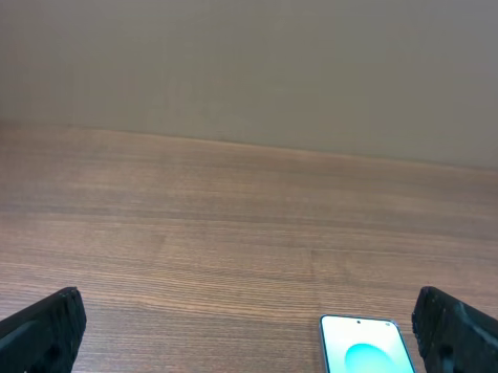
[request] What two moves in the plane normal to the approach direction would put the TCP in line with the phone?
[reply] 3.6 inches to the right, 6.5 inches down
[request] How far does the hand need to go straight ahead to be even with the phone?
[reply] approximately 4.8 inches
